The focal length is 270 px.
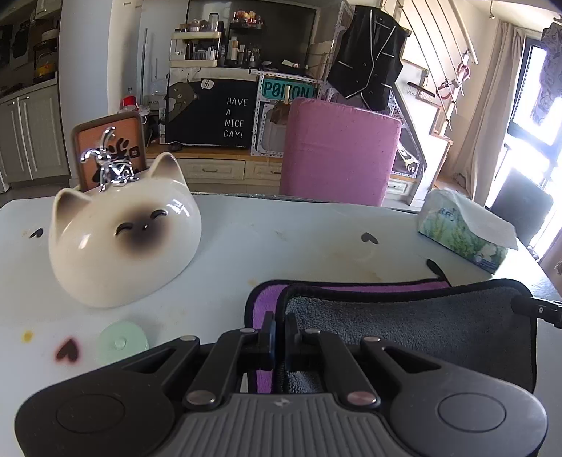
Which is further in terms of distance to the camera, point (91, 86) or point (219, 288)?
point (91, 86)

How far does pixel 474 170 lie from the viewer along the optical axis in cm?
218.0

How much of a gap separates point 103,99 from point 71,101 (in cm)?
27.7

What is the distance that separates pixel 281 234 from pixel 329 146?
131.7 centimetres

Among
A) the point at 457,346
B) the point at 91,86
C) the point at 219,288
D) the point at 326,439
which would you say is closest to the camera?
the point at 326,439

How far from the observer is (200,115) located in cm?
165.4

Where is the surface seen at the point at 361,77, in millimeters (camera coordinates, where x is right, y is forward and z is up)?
(498, 1469, 962)

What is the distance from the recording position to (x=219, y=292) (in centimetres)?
26.6

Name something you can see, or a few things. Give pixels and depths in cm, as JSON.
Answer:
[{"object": "chrome faucet ornament", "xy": [107, 161], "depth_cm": 19.7}, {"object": "cat bowl", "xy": [124, 232], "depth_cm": 19.9}, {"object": "mint disc", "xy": [123, 342], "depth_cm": 19.0}, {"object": "white table", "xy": [282, 237], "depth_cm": 35.4}]

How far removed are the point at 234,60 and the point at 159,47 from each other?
73.9 cm

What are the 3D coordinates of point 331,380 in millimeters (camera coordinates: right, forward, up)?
(14, 67, -42)

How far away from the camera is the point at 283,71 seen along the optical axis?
1.678 m

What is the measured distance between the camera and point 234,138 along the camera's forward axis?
1769mm

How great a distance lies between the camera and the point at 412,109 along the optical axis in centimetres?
168.0

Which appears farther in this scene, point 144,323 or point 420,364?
point 144,323

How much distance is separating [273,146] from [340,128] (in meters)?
0.478

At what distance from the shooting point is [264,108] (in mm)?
1609

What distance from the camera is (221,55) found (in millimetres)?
1486
